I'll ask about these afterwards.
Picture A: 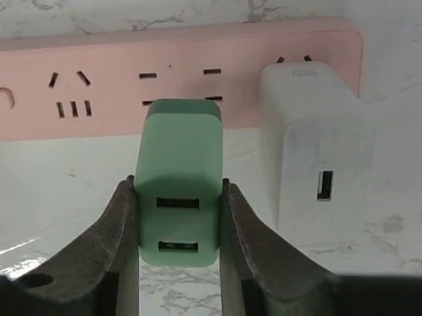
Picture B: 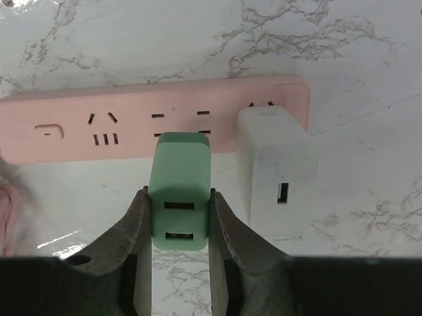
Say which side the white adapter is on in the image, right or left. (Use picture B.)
Right.
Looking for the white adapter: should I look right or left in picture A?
Right.
